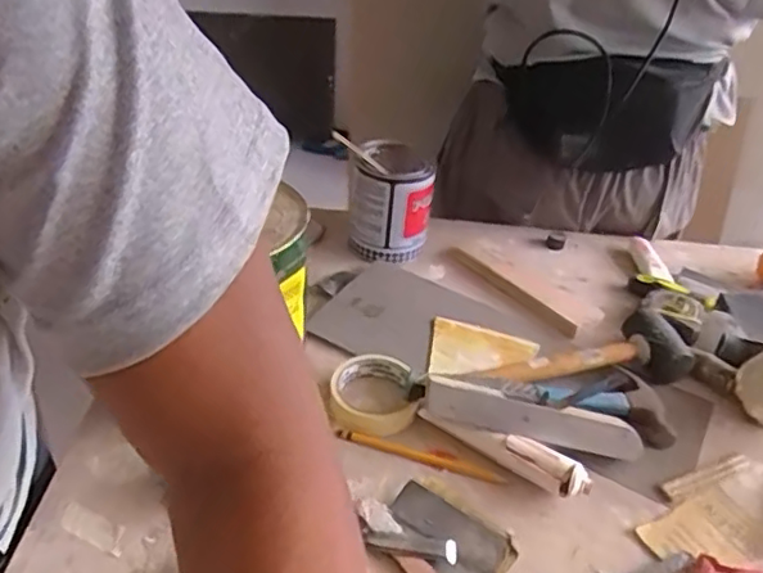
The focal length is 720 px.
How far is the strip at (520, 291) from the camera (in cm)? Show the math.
Endpoints: (452, 247), (576, 333)
Physical size ≈ 18.9 cm
Size in the image = √((576 − 452)² + (333 − 247)²) = 151 px
Distance = focal length × physical size ÷ size in the image = 720 × 18.9 ÷ 151 = 90.1 cm
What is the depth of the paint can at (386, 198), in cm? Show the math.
Endpoints: (391, 140), (392, 262)
Physical size ≈ 15.9 cm
Size in the image = √((392 − 391)² + (262 − 140)²) = 122 px
Distance = focal length × physical size ÷ size in the image = 720 × 15.9 ÷ 122 = 93.8 cm
